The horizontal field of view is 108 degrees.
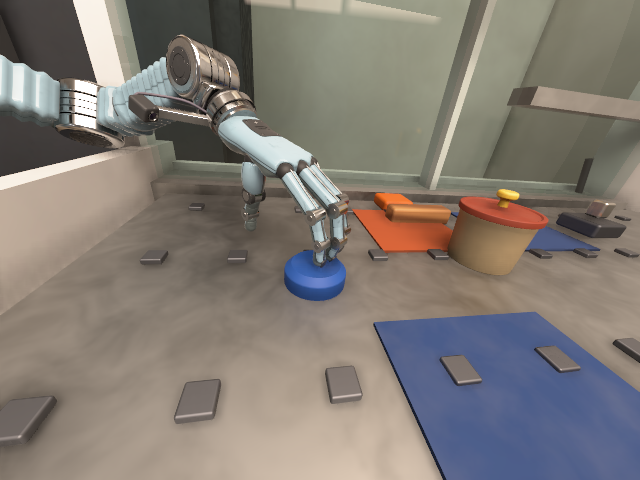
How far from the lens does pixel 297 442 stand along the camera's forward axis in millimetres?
148

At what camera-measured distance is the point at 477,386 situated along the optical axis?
0.186 metres

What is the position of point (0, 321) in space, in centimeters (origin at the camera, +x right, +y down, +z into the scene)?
(-27.9, 7.1, 20.5)

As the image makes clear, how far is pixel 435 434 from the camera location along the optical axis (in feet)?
0.507

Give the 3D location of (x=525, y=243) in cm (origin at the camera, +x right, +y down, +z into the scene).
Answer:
(27.9, 0.5, 31.8)

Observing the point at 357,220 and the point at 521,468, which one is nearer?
the point at 521,468

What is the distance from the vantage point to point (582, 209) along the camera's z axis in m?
0.730

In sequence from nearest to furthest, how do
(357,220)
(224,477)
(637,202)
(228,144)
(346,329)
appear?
1. (224,477)
2. (346,329)
3. (228,144)
4. (357,220)
5. (637,202)

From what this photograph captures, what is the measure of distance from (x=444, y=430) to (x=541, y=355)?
137mm

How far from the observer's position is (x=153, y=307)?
234 mm

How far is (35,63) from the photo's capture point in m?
0.710

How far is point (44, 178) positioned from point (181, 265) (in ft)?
0.651

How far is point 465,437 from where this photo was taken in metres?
0.155

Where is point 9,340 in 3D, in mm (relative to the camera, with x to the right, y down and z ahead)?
(-252, 82, 190)

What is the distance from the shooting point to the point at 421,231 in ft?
1.479

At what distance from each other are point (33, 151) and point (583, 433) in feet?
4.636

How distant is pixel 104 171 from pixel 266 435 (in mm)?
472

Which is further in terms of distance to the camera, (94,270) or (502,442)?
(94,270)

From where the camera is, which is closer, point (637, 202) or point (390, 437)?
point (390, 437)

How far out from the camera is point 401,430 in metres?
0.159

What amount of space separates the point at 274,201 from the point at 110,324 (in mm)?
377

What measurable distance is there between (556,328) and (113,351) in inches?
16.77

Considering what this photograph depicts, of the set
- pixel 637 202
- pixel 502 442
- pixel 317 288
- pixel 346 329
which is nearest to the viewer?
pixel 502 442
